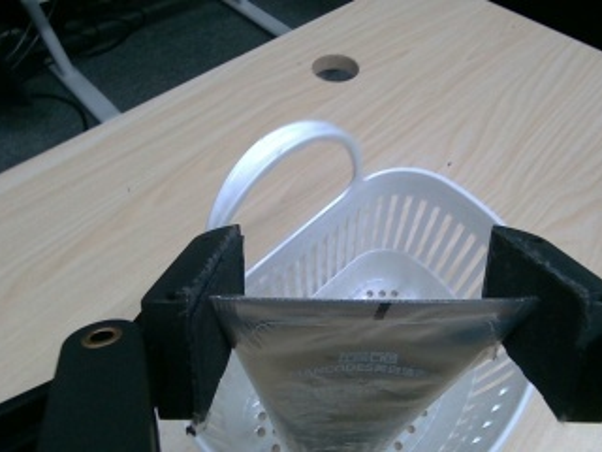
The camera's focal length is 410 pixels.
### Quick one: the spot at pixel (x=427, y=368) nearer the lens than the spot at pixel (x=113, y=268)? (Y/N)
Y

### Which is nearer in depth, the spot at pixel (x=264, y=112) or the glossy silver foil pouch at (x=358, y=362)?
the glossy silver foil pouch at (x=358, y=362)

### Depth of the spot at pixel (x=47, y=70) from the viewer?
approximately 1494 mm

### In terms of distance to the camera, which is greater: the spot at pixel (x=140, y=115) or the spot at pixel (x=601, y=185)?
the spot at pixel (x=140, y=115)

